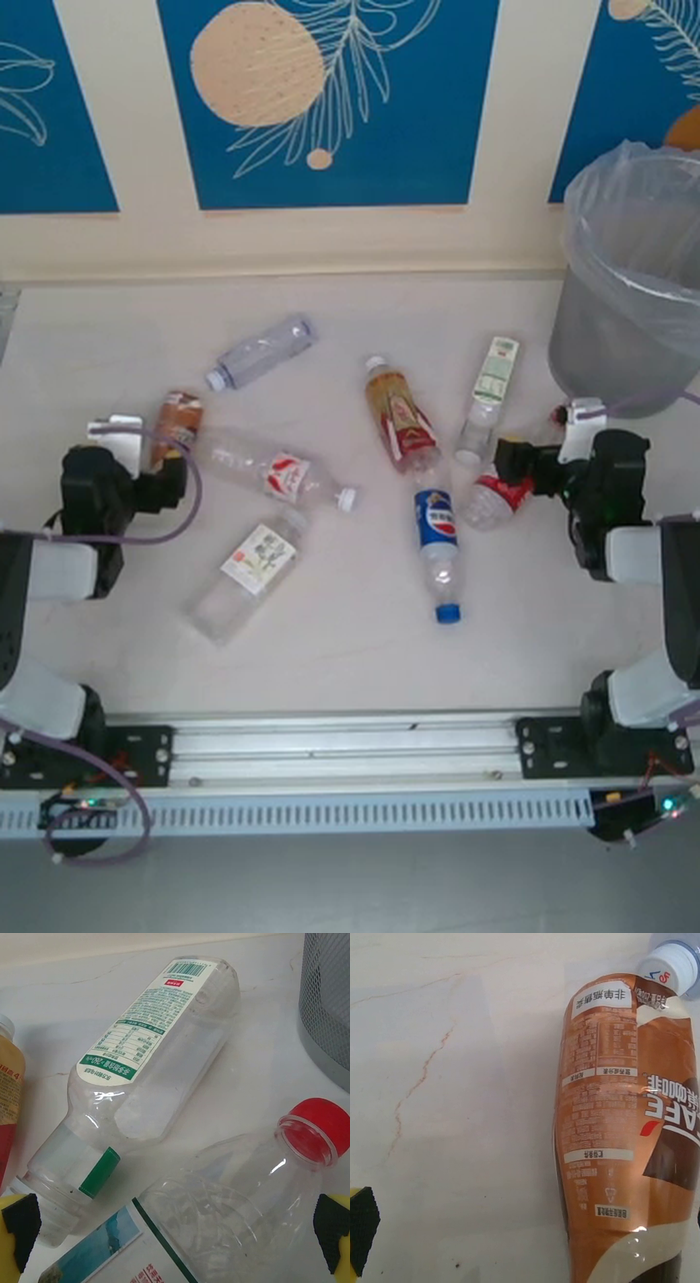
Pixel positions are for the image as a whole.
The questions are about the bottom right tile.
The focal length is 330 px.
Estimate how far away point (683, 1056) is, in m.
0.130
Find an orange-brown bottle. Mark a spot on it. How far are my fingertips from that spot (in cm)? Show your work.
Where the fingertips would meet: pixel (535, 1204), depth ≈ 9.4 cm
Orange-brown bottle: pixel (625, 1149), depth ≈ 10.8 cm
Forward = object depth - fingertip depth = 10.8 - 9.4 = 1.4 cm
Right of the fingertips ≈ 3.0 cm
Down from the fingertips ≈ -1.2 cm
Distance = sqrt(forward^2 + right^2 + down^2) = sqrt(1.4^2 + 3.0^2 + (-1.2)^2) = 3.5 cm
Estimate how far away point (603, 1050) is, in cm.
12.6
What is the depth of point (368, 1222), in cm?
9.1
